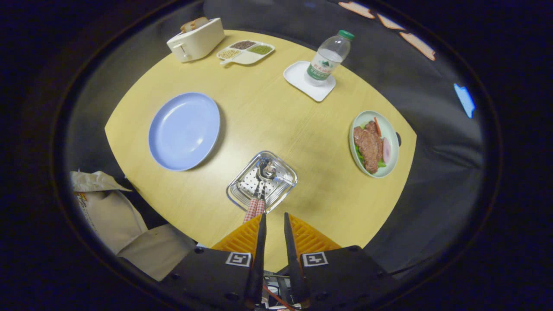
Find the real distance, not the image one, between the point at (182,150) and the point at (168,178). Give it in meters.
0.101 meters

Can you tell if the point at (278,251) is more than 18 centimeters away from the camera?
yes

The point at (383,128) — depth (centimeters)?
35.2 centimeters

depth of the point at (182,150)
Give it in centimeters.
29.3 centimeters

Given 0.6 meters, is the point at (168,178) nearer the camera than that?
yes

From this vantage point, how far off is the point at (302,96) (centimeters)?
34.0 centimeters

